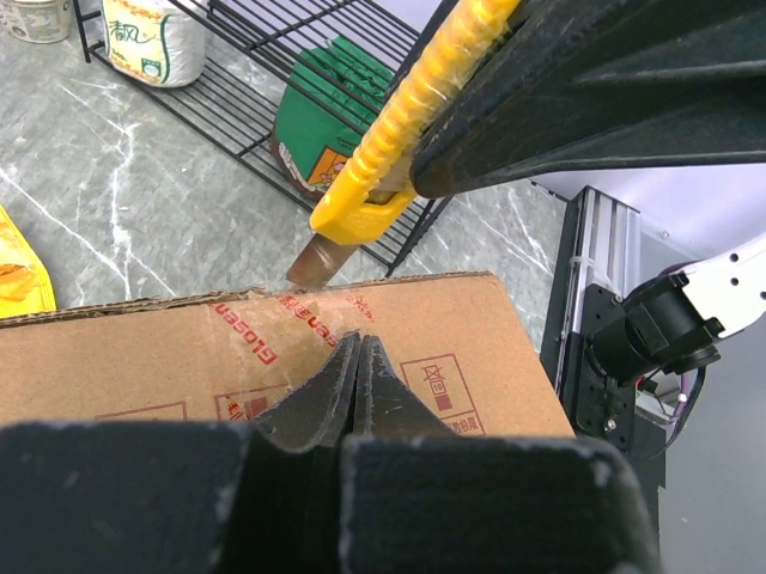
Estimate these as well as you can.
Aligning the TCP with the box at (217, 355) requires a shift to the left.
